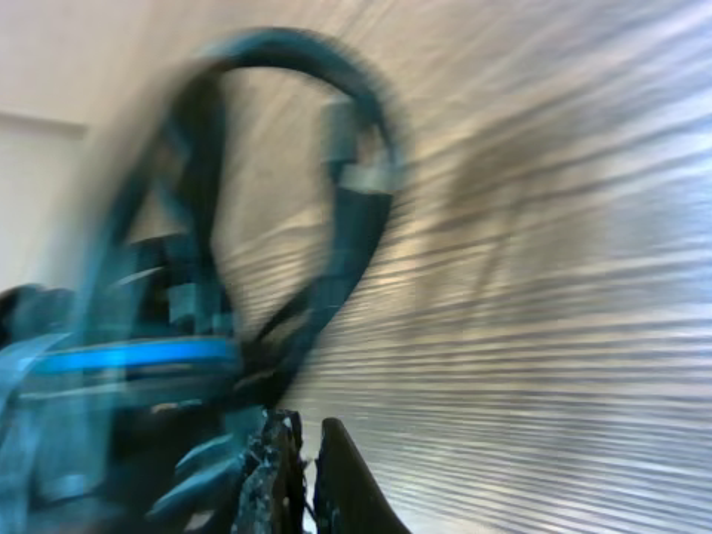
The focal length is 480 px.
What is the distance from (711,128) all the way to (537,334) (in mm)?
80

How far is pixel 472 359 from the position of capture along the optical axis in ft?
0.66

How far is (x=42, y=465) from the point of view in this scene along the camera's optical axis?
4.79 inches

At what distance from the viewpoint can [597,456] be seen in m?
0.16

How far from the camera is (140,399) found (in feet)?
0.41

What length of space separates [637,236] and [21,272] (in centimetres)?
92.7

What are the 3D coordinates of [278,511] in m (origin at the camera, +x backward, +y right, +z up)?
(-0.059, -0.010, -0.030)

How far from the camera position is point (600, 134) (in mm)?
160

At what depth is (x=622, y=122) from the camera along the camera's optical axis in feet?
0.51

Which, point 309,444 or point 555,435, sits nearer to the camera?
point 555,435

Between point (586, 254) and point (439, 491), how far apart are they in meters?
0.12

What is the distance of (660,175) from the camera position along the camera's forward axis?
0.15 m

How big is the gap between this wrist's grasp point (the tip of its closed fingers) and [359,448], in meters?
0.17

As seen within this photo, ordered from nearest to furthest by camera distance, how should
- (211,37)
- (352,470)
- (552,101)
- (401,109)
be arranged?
(352,470) < (552,101) < (401,109) < (211,37)

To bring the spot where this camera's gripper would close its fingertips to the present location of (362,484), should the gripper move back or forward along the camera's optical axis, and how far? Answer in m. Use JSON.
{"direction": "back", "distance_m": 0.028}

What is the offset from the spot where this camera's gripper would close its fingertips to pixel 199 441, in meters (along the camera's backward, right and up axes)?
(-0.035, -0.035, -0.014)

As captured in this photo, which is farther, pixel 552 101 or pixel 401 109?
pixel 401 109

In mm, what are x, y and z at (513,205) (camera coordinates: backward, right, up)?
(-184, 58, 23)

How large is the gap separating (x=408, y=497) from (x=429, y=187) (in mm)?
144

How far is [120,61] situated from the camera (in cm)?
63.6

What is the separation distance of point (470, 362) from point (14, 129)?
3.129 feet

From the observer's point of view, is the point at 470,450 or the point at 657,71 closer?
the point at 657,71

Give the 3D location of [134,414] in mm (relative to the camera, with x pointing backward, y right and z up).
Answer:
(-124, -59, -39)

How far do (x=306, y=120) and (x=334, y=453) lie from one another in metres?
0.24

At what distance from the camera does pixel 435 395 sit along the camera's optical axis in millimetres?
214

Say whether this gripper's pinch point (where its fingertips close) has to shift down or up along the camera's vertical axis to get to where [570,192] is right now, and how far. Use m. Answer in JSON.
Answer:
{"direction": "up", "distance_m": 0.060}

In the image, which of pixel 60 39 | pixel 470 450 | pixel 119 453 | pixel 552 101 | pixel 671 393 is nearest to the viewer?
pixel 119 453
